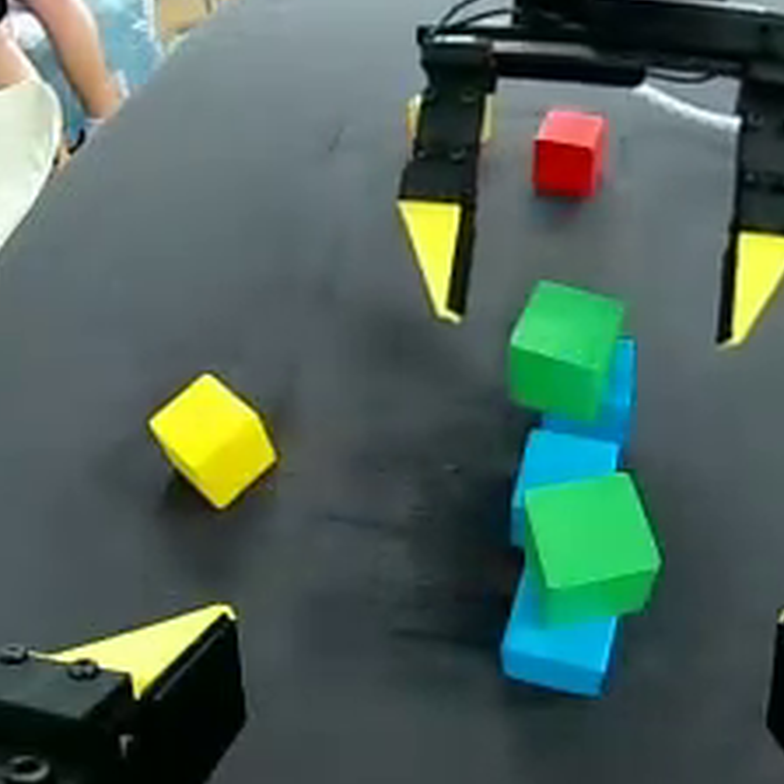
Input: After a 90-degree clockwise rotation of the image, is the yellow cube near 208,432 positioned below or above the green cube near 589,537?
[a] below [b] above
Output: b
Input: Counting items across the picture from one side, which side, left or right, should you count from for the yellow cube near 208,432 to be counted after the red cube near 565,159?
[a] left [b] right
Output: b
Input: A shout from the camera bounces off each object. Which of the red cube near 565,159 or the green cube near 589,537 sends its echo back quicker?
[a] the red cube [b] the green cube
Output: b
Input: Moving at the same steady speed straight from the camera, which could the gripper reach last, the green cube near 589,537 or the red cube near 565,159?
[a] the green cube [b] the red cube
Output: b
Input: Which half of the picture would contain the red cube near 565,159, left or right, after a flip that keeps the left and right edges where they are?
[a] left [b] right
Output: b
